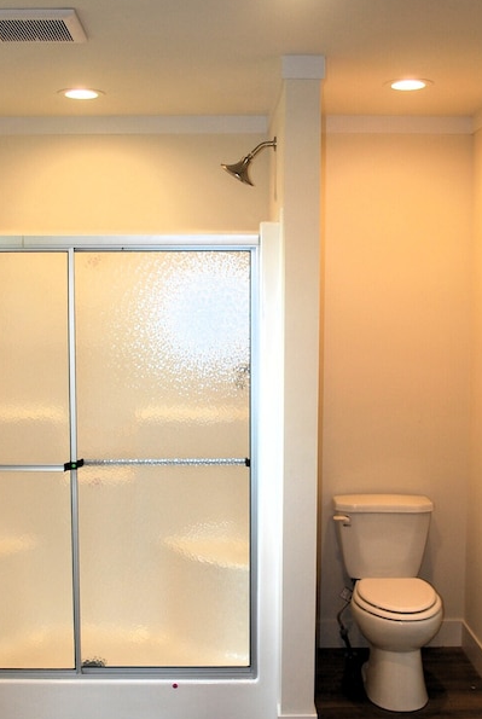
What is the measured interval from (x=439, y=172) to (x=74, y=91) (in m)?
1.67

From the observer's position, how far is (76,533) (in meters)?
2.96

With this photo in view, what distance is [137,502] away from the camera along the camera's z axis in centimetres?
297

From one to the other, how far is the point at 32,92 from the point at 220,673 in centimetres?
240

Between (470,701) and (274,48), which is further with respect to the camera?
(470,701)

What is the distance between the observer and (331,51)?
8.63 feet

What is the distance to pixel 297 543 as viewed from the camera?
279 centimetres

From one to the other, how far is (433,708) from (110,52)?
2787mm

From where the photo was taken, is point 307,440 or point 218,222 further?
point 218,222

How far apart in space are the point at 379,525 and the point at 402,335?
890mm

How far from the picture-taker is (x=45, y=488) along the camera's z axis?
2.96 metres

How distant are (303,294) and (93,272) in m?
0.81

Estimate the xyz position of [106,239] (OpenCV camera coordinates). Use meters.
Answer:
(-0.50, -0.45, 2.89)

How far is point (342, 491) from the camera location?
364 centimetres

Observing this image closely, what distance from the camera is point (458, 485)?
3651mm

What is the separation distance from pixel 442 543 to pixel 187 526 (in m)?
1.38

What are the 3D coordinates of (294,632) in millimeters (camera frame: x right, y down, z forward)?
(197, 1014, 2812)

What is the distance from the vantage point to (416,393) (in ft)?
11.9

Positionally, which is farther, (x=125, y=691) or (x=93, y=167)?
(x=93, y=167)

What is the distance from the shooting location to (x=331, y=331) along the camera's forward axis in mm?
3604

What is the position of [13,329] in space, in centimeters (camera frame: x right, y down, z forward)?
(-87, -11, 294)
